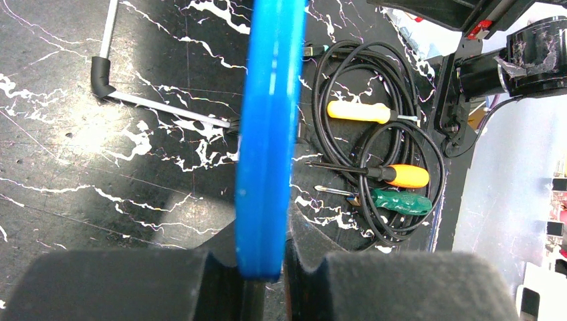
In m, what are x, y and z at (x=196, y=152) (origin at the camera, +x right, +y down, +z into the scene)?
(-0.065, -0.009, 0.229)

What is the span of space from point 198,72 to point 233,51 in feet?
0.125

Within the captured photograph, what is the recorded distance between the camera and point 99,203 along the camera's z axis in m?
0.193

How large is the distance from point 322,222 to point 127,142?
194 mm

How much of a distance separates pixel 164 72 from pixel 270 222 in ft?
0.666

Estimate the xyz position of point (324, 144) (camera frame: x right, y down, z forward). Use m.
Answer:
(0.046, -0.018, 0.286)

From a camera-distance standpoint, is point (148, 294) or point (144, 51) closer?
point (148, 294)

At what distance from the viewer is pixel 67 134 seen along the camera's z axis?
0.185 m

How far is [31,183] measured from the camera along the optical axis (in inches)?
6.89

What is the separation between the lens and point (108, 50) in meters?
0.198

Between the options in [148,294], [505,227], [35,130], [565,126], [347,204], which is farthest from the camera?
[565,126]

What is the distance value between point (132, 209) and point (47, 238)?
0.165 feet

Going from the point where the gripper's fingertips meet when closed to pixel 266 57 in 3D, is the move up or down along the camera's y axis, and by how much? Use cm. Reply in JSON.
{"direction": "up", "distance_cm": 3.6}

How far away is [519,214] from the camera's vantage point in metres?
0.569

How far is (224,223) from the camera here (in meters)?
0.240

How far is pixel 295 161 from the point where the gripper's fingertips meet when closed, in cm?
13.3

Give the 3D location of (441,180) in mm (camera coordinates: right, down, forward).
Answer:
(222, 24, 389)

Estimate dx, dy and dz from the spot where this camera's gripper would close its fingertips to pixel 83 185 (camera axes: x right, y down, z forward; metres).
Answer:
(-0.127, -0.003, 0.040)

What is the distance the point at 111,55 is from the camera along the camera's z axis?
19.9 cm

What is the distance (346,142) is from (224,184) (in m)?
0.147

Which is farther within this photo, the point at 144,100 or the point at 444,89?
the point at 444,89

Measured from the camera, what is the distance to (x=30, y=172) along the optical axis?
0.574 ft

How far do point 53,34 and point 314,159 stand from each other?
22.5 cm

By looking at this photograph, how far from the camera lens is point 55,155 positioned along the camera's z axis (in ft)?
0.596

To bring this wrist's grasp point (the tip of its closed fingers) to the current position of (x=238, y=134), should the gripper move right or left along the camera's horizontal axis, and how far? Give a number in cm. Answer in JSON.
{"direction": "left", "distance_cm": 3.2}

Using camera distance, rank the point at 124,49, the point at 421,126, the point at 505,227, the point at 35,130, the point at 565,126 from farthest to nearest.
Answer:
the point at 565,126 → the point at 505,227 → the point at 421,126 → the point at 124,49 → the point at 35,130

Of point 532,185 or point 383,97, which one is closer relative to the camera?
point 383,97
